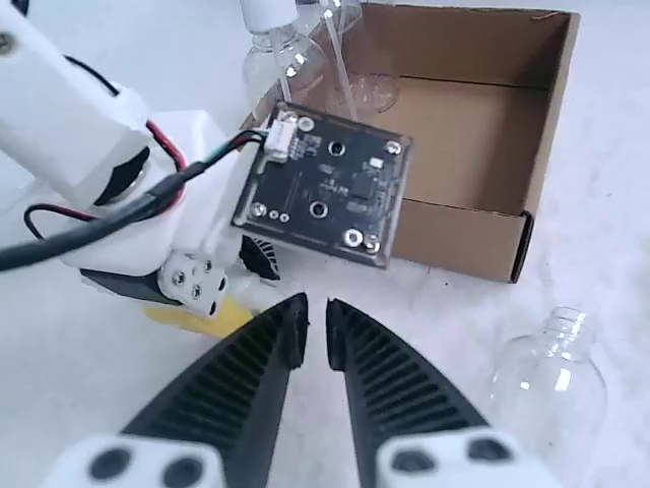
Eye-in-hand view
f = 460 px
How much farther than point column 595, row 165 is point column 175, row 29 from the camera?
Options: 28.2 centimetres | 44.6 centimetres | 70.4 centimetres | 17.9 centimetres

17.9 centimetres

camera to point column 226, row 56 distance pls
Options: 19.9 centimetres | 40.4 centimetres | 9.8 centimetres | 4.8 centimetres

40.4 centimetres

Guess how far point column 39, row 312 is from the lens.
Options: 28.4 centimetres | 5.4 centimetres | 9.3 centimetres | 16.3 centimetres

28.4 centimetres

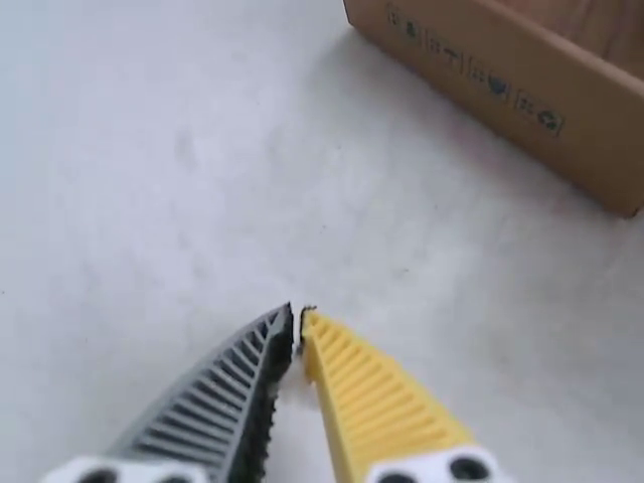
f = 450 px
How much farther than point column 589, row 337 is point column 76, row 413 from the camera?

2.5 centimetres

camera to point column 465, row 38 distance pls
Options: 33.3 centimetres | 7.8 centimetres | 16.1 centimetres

16.1 centimetres

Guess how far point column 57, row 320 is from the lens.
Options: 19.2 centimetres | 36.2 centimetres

19.2 centimetres

